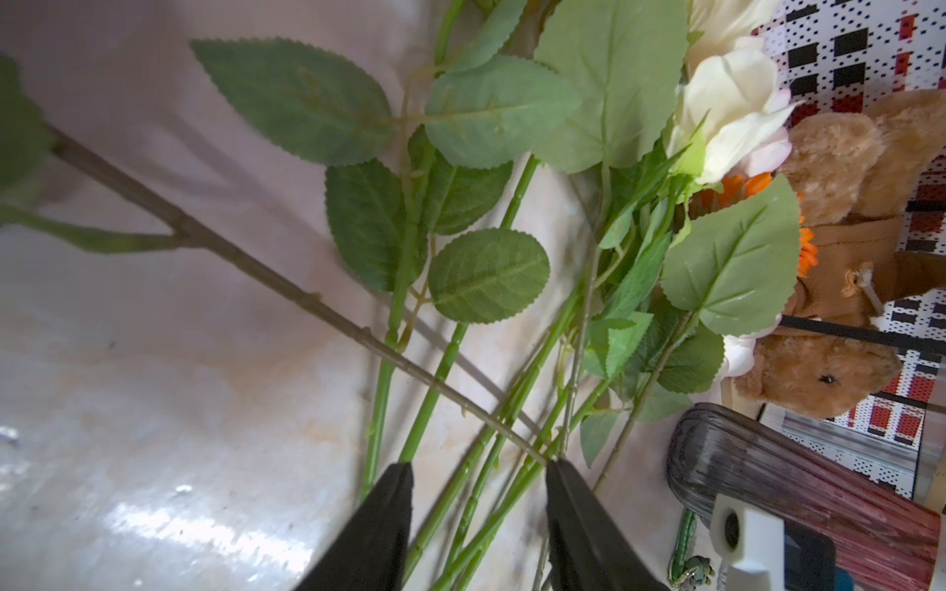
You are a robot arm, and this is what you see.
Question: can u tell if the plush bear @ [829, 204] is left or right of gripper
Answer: Looks like right.

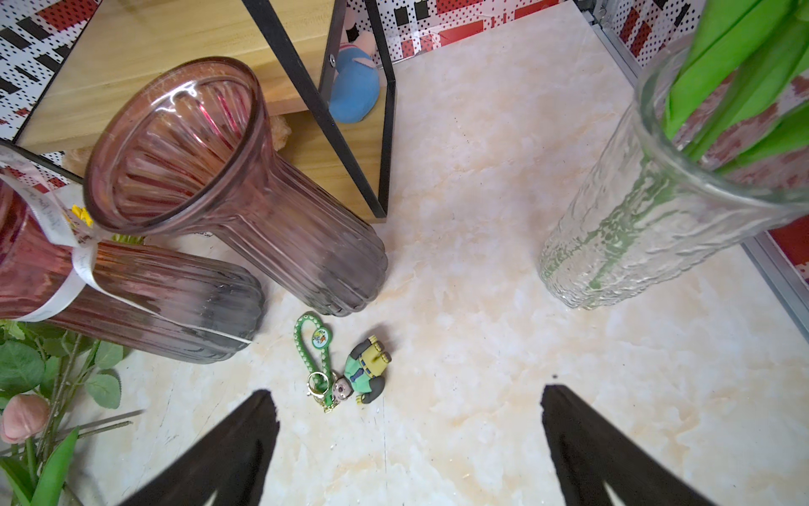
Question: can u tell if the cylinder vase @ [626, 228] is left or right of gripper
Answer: Looks like right.

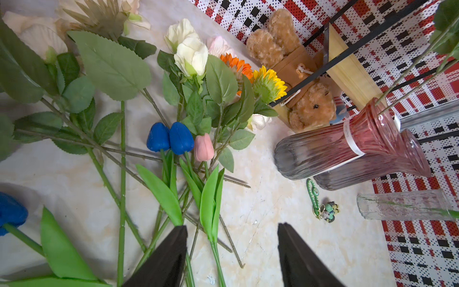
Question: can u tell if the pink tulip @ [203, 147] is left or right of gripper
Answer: Looks like left.

